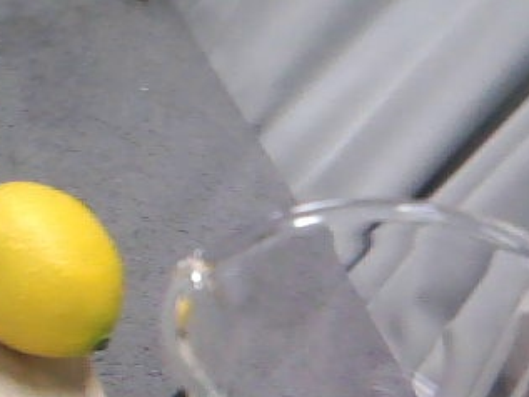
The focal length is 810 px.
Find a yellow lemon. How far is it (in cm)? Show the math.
Location: (32, 262)
Opposite edges: (33, 182), (33, 352)
Apparent span = 352 - 182 = 170 px
Real span ~ 7.4 cm
Distance = focal length * real span / apparent span = 810 * 7.4 / 170 = 35.3 cm
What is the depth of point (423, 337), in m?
0.112
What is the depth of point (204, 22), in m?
0.883
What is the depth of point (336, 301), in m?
0.107
